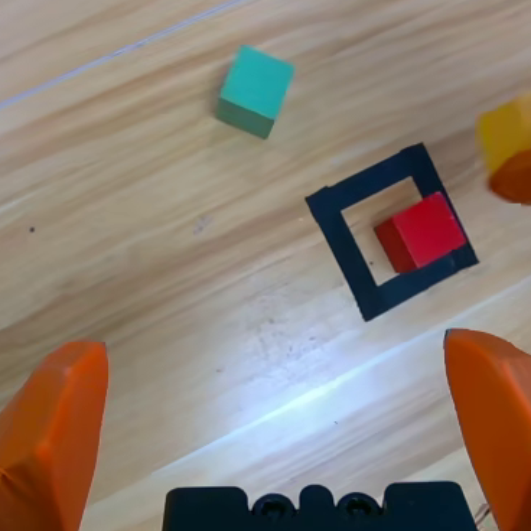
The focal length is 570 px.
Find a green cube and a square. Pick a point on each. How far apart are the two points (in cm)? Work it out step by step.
Green cube: pixel (259, 80), depth ≈ 37.8 cm
Square: pixel (411, 163), depth ≈ 43.0 cm
Offset across the image ≈ 12.5 cm
Depth offset = 43.0 - 37.8 = 5.2 cm
Total distance = sqrt(offset across the image^2 + depth offset^2) = sqrt(12.5^2 + 5.2^2) = 13.5 cm
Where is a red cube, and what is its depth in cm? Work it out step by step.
Location: (419, 235)
Opposite edges: (386, 252), (454, 216)
Apparent size = sqrt((454 - 386)^2 + (252 - 216)^2) = 77 px
Real size ≈ 5.2 cm
Depth = focal length * real size / apparent size = 570 * 5.2 / 77 = 38.5 cm
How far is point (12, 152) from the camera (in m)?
0.401
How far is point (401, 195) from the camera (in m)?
0.429
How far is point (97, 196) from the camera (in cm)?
40.7
